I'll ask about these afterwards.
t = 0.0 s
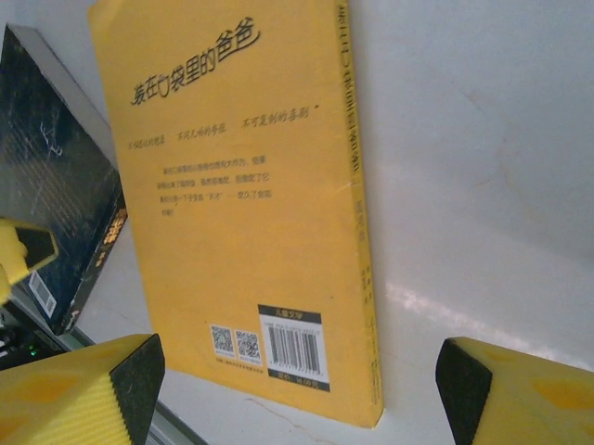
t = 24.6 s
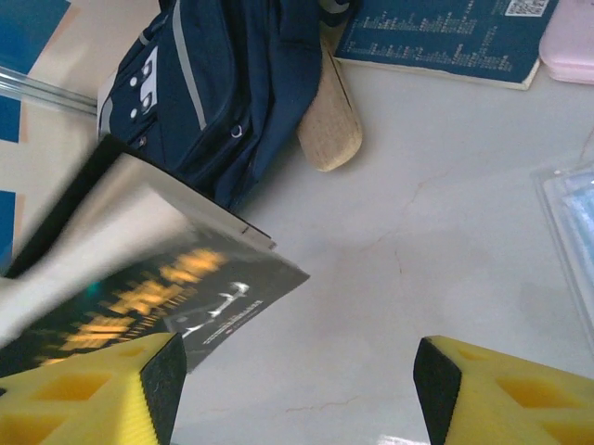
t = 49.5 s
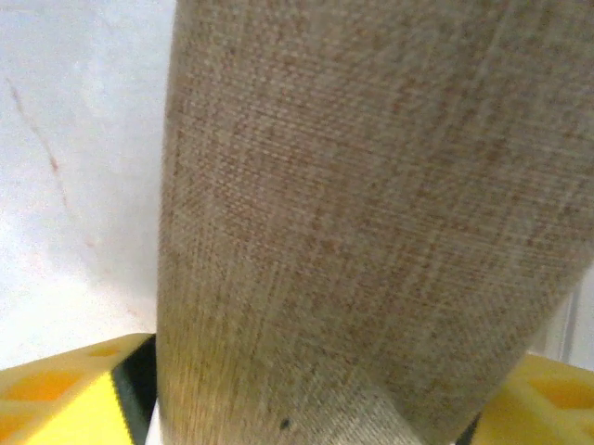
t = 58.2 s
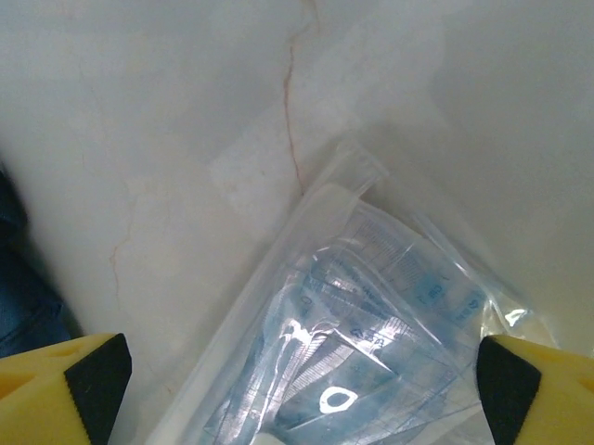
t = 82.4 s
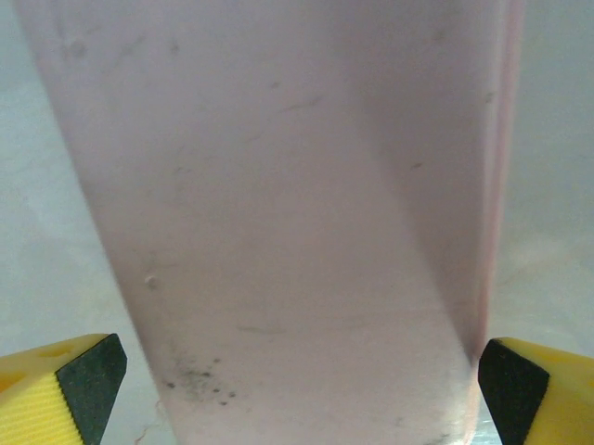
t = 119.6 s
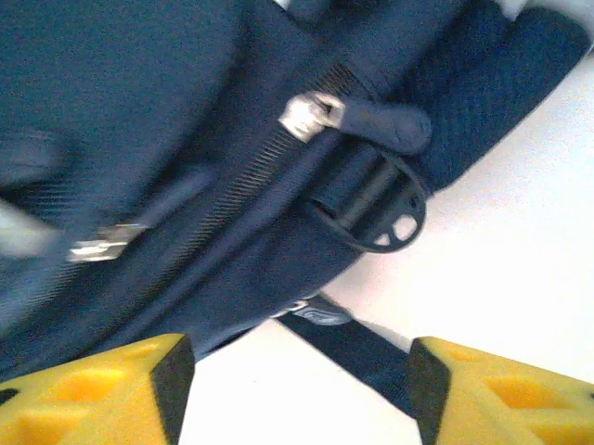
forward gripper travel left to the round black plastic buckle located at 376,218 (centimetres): 4.1
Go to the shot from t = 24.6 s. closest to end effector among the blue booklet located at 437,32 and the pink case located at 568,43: pink case
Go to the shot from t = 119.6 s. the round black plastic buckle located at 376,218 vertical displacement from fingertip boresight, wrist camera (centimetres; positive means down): -1.9
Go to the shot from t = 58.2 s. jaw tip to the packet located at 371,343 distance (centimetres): 3.0
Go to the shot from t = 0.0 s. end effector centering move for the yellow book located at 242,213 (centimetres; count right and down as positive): (-2.5, -0.3)
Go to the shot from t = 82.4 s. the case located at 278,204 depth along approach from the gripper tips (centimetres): 2.9
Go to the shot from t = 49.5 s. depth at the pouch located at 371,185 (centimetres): 5.1
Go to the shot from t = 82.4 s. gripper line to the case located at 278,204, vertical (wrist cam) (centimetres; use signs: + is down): -2.9
